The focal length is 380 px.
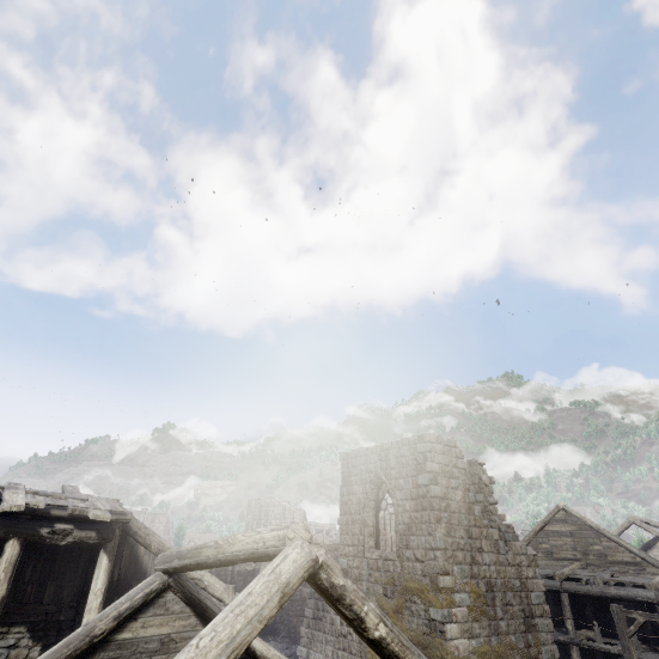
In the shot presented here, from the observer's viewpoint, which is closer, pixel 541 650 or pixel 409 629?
pixel 409 629

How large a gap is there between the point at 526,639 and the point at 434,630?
14.0 ft

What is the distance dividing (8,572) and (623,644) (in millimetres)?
19211

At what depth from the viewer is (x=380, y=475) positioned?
17.1 meters

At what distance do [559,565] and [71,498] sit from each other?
1020 inches

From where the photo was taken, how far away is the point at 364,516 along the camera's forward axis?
56.3ft

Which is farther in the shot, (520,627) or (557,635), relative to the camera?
(557,635)

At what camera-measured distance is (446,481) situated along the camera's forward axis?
1528cm

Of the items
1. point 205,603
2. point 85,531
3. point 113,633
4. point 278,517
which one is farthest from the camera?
point 278,517

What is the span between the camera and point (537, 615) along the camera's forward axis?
50.0 feet

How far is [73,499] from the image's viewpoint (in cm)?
1108

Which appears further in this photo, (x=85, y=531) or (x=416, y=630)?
(x=416, y=630)

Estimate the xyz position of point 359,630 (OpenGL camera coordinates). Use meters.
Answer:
(0.39, -4.13, -5.26)

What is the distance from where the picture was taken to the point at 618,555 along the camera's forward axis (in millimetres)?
21363

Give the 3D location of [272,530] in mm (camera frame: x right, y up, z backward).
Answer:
(-838, -2936, -5519)

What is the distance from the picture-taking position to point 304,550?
16.2 feet

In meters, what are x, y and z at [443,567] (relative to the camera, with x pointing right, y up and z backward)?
(3.88, -8.31, -13.43)

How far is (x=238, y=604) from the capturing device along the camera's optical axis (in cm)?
420

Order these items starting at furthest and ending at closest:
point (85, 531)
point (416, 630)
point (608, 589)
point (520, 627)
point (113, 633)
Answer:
point (608, 589)
point (520, 627)
point (416, 630)
point (85, 531)
point (113, 633)

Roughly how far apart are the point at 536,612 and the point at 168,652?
47.3 ft

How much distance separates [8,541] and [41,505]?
105 cm

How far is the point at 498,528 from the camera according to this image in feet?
58.6

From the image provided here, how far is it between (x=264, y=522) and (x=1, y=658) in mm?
39950
